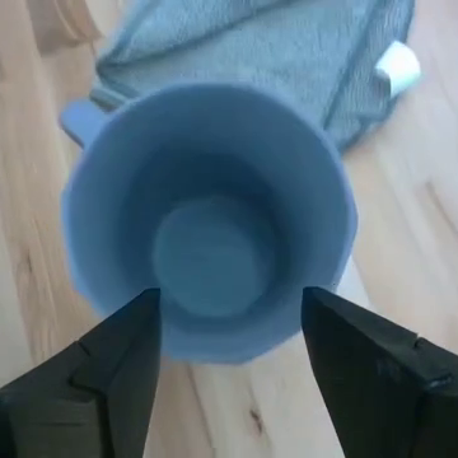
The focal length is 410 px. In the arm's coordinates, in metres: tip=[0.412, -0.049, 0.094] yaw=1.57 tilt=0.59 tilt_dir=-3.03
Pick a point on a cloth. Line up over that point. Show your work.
Cloth: at (299, 48)
Going straight down, the gripper lands at: (228, 312)
Error right in the image: about 0.042 m
Error up in the image: about 0.144 m
Image right, in the arm's axes = (cos(yaw), sin(yaw)) = (cos(1.57), sin(1.57)) = (0.001, 1.000)
Image up, in the arm's axes = (-sin(yaw), cos(yaw)) = (-1.000, 0.001)
Move = error right * image right + error up * image up = 0.042 * (0.001, 1.000) + 0.144 * (-1.000, 0.001) = (-0.144, 0.042) m
New position = tip + move = (0.412, -0.049) + (-0.144, 0.042) = (0.268, -0.007) m
Length of the move = sqrt((-0.144)^2 + 0.042^2) = 0.150 m
Lined up already (within 0.02 m)? 0.150 >= 0.02, so no
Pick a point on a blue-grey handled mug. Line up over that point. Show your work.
Blue-grey handled mug: at (209, 215)
Going straight down, the gripper lands at: (228, 312)
Error right in the image: about -0.009 m
Error up in the image: about 0.045 m
Image right, in the arm's axes = (cos(yaw), sin(yaw)) = (cos(1.57), sin(1.57)) = (0.001, 1.000)
Image up, in the arm's axes = (-sin(yaw), cos(yaw)) = (-1.000, 0.001)
Move = error right * image right + error up * image up = -0.009 * (0.001, 1.000) + 0.045 * (-1.000, 0.001) = (-0.045, -0.009) m
New position = tip + move = (0.412, -0.049) + (-0.045, -0.009) = (0.367, -0.058) m
Length of the move = sqrt((-0.045)^2 + (-0.009)^2) = 0.046 m
Lined up already (within 0.02 m)? 0.046 >= 0.02, so no
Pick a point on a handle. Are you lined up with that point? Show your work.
Handle: at (84, 116)
Going straight down, the gripper lands at: (228, 312)
Error right in the image: about -0.052 m
Error up in the image: about 0.069 m
Image right, in the arm's axes = (cos(yaw), sin(yaw)) = (cos(1.57), sin(1.57)) = (0.001, 1.000)
Image up, in the arm's axes = (-sin(yaw), cos(yaw)) = (-1.000, 0.001)
Move = error right * image right + error up * image up = -0.052 * (0.001, 1.000) + 0.069 * (-1.000, 0.001) = (-0.069, -0.052) m
New position = tip + move = (0.412, -0.049) + (-0.069, -0.052) = (0.343, -0.101) m
Length of the move = sqrt((-0.069)^2 + (-0.052)^2) = 0.086 m
Lined up (within 0.02 m)? 0.086 >= 0.02, so no
